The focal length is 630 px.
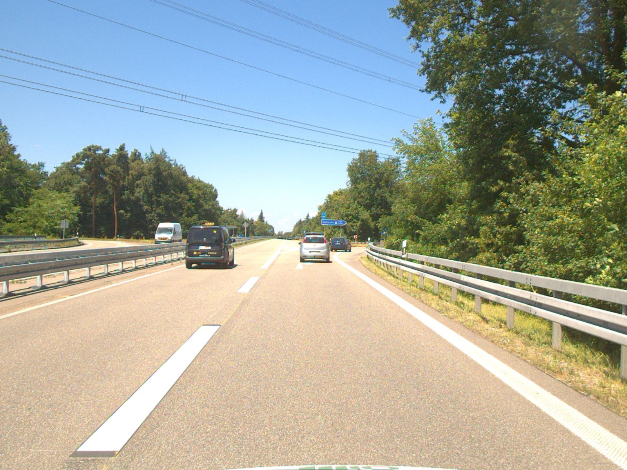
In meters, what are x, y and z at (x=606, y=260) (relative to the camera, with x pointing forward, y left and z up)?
(8.83, -4.10, -0.34)

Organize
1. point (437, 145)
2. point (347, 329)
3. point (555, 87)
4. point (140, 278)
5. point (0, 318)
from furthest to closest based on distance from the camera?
point (437, 145) > point (555, 87) > point (140, 278) > point (0, 318) > point (347, 329)

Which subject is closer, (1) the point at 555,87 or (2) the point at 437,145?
(1) the point at 555,87

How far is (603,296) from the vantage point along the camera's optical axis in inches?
307

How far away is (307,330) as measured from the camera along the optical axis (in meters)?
10.1

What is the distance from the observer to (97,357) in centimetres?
785

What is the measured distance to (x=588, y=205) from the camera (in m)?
9.76

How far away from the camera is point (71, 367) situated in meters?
7.19

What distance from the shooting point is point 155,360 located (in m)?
7.72

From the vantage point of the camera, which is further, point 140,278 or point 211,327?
point 140,278

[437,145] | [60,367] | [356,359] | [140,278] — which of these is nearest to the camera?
[60,367]

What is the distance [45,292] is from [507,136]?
1496 centimetres

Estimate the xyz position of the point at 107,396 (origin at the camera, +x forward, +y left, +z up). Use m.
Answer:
(5.97, 1.93, -1.45)

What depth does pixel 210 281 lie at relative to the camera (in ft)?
66.1

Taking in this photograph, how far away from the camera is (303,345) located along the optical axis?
8.86 metres

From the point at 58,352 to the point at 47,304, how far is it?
5919mm

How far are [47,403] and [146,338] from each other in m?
3.50

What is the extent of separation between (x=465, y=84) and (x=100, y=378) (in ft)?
51.6

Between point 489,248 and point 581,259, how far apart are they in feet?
30.4

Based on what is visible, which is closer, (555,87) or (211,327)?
(211,327)

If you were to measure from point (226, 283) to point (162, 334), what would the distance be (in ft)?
32.1

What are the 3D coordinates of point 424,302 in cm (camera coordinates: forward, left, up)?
(1454, -256, -147)

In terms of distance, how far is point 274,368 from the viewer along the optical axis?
24.0ft
